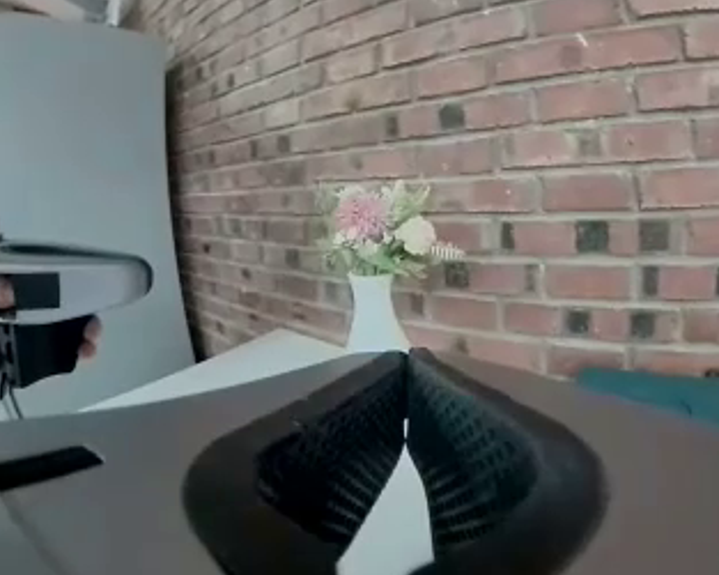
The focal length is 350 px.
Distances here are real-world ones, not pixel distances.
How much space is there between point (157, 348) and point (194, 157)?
1.854 ft

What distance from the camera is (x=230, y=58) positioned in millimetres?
724

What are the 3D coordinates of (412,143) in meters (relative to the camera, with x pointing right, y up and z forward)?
(0.082, 0.223, 0.508)

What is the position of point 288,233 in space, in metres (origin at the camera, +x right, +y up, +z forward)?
(-0.156, 0.113, 0.752)

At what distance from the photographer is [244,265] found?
2.934 feet

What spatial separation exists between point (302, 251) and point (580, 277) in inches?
20.83

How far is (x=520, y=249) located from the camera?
1.513ft

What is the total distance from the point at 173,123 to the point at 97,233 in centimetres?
42.8

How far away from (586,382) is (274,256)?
657mm

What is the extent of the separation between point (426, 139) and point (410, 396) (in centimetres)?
46.7

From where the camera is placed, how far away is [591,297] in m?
0.423

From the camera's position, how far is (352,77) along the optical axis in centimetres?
53.2

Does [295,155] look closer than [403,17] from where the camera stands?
No

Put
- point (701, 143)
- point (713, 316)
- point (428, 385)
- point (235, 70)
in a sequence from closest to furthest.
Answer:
1. point (428, 385)
2. point (701, 143)
3. point (713, 316)
4. point (235, 70)

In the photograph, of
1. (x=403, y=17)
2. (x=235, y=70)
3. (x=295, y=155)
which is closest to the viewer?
(x=403, y=17)

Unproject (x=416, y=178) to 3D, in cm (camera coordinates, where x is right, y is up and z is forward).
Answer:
(9.0, 16.9, 52.2)

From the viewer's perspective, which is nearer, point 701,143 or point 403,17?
point 701,143

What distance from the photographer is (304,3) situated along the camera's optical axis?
543mm

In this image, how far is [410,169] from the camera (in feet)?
1.720

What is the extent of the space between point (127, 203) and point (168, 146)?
0.976 ft

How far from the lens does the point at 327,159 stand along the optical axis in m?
0.624

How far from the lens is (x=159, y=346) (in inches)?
39.42
